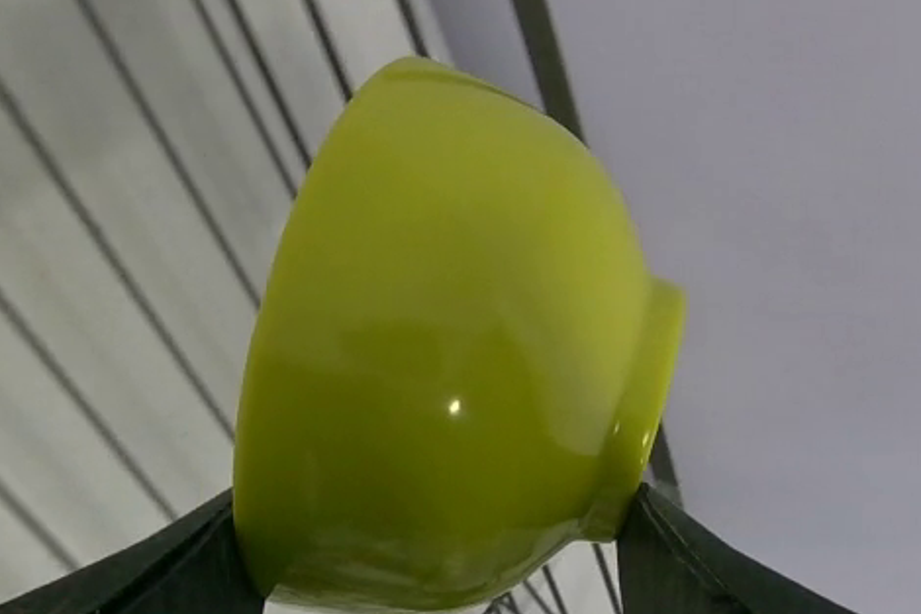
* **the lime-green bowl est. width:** 6.5 centimetres
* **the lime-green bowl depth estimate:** 10.9 centimetres
